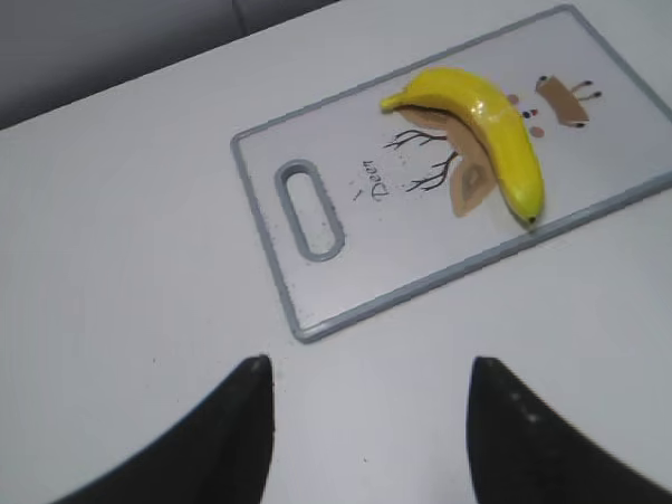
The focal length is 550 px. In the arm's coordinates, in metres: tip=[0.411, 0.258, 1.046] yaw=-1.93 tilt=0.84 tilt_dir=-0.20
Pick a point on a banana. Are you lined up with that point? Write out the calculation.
Banana: pixel (491, 117)
Going straight down, the gripper lands at: (438, 491)
Offset right in the picture ≈ 0.062 m
Offset up in the picture ≈ 0.280 m
Picture right, in the arm's axes = (cos(yaw), sin(yaw)) = (cos(-1.93), sin(-1.93)) = (-0.352, -0.936)
Picture up, in the arm's axes = (-sin(yaw), cos(yaw)) = (0.936, -0.352)
Move = offset right * picture right + offset up * picture up = 0.062 * (-0.352, -0.936) + 0.280 * (0.936, -0.352) = (0.240, -0.157) m
Goal = tip + move = (0.411, 0.258) + (0.240, -0.157) = (0.651, 0.101) m
Length of the move = sqrt(0.240^2 + (-0.157)^2) = 0.287 m
Lined up (within 0.02 m)? 0.287 >= 0.02, so no
